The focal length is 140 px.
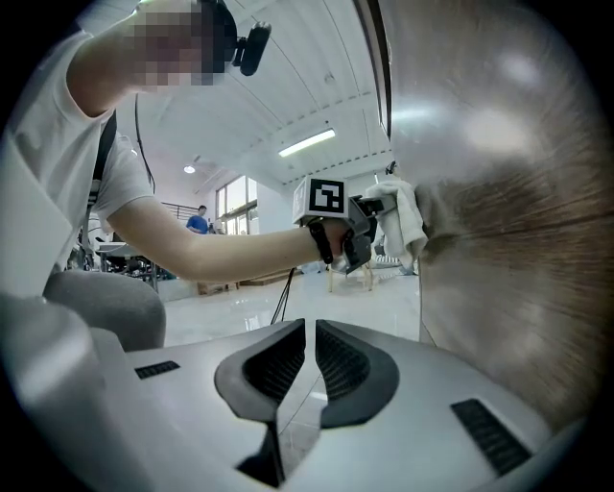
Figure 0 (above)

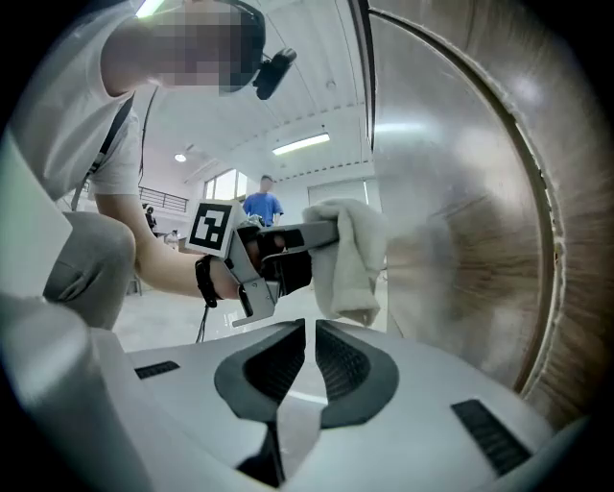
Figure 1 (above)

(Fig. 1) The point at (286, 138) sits 2.92 metres from the camera.
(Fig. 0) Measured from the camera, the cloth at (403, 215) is 0.24 metres away.
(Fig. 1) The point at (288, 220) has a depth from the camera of 4.93 metres.
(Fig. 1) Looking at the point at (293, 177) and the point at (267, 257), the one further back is the point at (293, 177).
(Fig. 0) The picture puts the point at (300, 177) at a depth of 4.72 metres.
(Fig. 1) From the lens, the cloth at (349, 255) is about 0.16 metres away.
